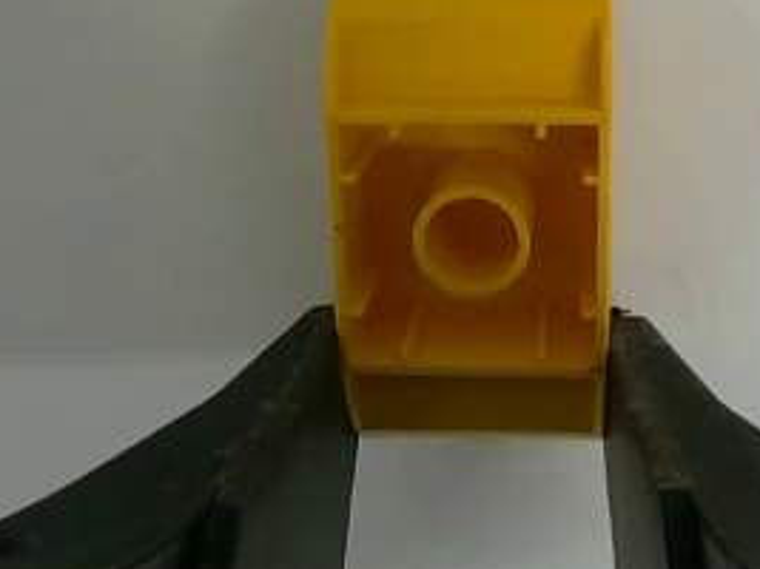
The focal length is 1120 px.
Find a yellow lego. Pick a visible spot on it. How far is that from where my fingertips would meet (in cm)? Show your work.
Where the fingertips would meet: pixel (480, 339), depth ≈ 14.9 cm
Yellow lego: pixel (468, 55), depth ≈ 12.3 cm
Forward = object depth − fingertip depth = 12.3 − 14.9 = -2.6 cm
Right of the fingertips ≈ 0.0 cm
Down from the fingertips ≈ -3.4 cm
Distance = √(forward² + right² + down²) = √((-2.6)² + 0.0² + (-3.4)²) = 4.3 cm
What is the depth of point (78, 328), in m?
0.16
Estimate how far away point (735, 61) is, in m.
0.15
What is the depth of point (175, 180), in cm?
14.9
